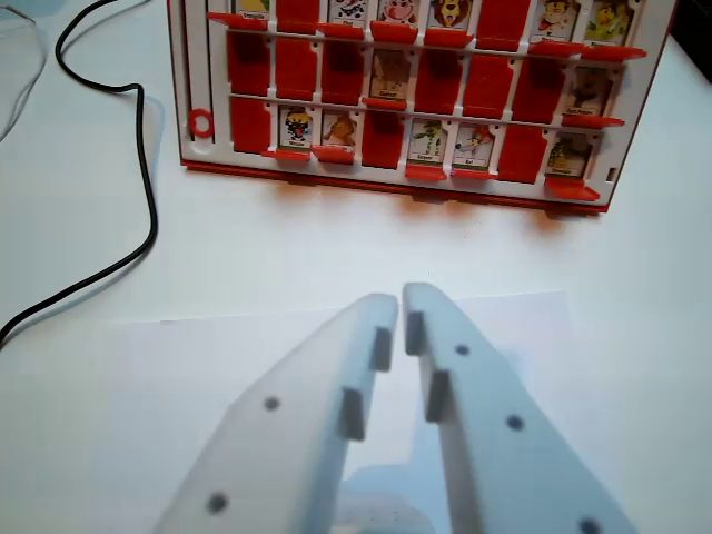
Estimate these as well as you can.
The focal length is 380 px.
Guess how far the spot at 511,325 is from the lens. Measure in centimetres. 24.6 cm
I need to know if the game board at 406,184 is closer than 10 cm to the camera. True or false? false
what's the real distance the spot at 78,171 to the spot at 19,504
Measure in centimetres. 22.6 cm
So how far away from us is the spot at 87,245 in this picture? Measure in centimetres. 27.4 cm
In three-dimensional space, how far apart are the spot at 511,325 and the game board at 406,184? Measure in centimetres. 11.9 cm
